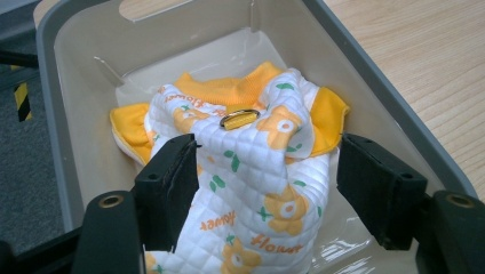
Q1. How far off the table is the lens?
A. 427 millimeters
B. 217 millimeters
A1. B. 217 millimeters

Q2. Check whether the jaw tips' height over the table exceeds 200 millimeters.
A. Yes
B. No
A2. B. No

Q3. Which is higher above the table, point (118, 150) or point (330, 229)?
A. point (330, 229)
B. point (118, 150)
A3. B. point (118, 150)

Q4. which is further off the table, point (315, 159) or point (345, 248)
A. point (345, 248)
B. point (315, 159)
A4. B. point (315, 159)

